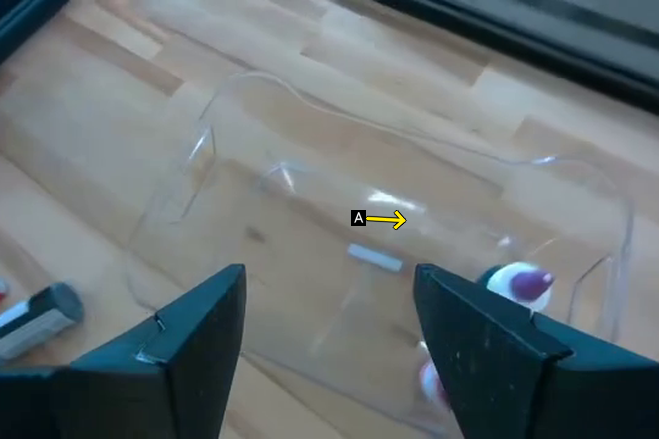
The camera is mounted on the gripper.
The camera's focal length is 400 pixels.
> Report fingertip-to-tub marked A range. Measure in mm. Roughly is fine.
238
